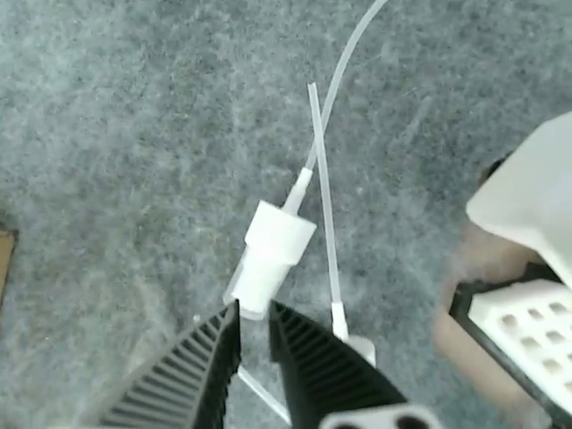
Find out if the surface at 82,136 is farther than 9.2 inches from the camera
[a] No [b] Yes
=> a
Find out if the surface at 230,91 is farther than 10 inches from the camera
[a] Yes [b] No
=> b
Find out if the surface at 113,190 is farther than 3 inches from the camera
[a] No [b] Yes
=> b
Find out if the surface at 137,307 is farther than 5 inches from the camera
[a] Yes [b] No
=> a
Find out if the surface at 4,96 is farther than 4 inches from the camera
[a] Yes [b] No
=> a
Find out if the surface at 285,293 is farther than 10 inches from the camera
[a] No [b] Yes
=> a
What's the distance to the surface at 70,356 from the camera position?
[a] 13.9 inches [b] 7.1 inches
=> b
